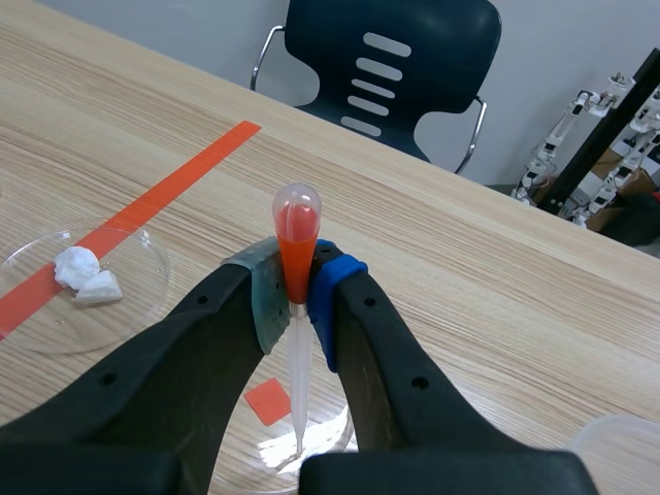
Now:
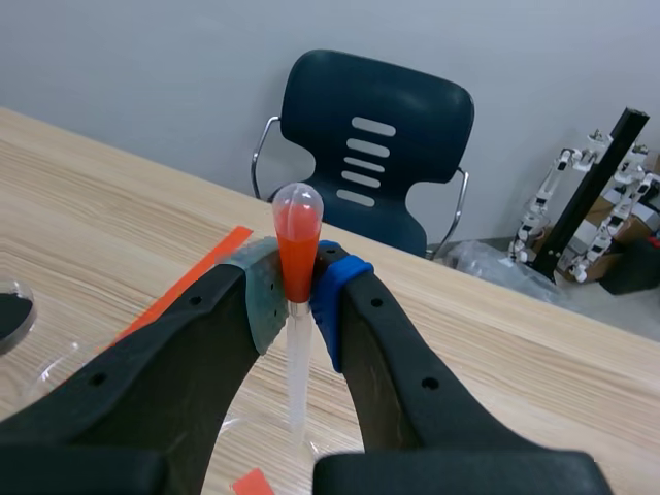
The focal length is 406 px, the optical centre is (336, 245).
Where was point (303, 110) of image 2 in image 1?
[311, 20]
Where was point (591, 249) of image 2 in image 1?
[594, 200]
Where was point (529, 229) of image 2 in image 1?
[534, 176]
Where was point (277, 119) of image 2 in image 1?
[282, 28]
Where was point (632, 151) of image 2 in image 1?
[654, 96]
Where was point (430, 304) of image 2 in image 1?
[462, 218]
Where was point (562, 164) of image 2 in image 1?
[578, 107]
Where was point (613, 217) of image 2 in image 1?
[621, 167]
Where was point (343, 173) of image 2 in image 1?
[350, 98]
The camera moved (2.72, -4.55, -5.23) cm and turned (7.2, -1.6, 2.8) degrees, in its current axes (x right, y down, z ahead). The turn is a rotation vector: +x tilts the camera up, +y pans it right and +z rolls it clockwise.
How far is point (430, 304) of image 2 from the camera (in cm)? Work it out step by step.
Match in image 1: (462, 218)
Lens distortion: small
Corrected for the turn = (462, 218) rotated by (-7.2, 1.6, -2.8) degrees = (474, 263)
Parallax in x = 474 - 430 = 44 px
Pixels from centre = 474 - 336 = 138 px
Depth = (focal length * move right - pixels from centre * move ahead) / parallax = (406 * 2.72 - 138 * (-5.23)) / 44 = (1104.32 - (-721.74)) / 44 = 1826.06 / 44 = 41.5 cm
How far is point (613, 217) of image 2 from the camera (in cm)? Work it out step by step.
Match in image 1: (621, 167)
Lens distortion: small
Corrected for the turn = (621, 167) rotated by (-7.2, 1.6, -2.8) degrees = (630, 204)
Parallax in x = 630 - 613 = 17 px
Pixels from centre = 630 - 336 = 294 px
Depth = (focal length * move right - pixels from centre * move ahead) / parallax = (406 * 2.72 - 294 * (-5.23)) / 17 = (1104.32 - (-1537.62)) / 17 = 2641.94 / 17 = 155.4 cm
